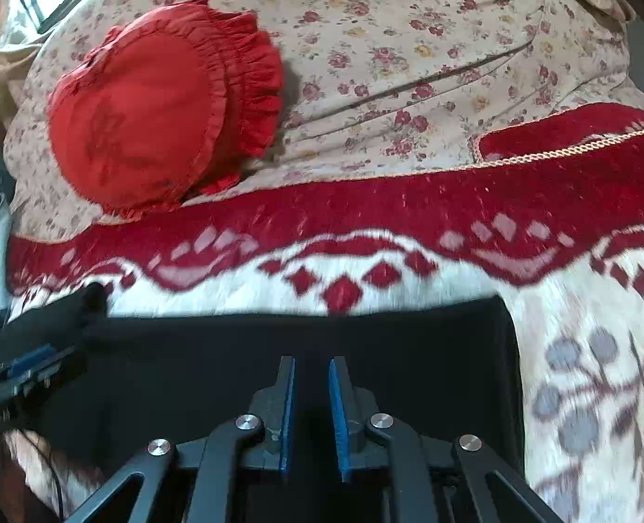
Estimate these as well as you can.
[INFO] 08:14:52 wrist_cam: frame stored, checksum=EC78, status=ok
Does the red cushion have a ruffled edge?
Yes, it does.

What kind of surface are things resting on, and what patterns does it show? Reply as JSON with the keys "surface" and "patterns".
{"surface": "soft fabric bedding or blankets", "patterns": ["small floral print", "red and white decorative design", "grey flower-like shapes"]}

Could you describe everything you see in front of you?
A ruffled red cushion lies at the upper left on pale fabric with a small floral print. Below it is a red and white patterned blanket with a gold-coloured trim, and a black cloth is spread over the blanket. My two dark gripper jaws with blue edges reach in from the bottom, and part of another dark device with a cable shows at the left edge.

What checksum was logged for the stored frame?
EC78

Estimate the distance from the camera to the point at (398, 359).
Around 13.8 cm.

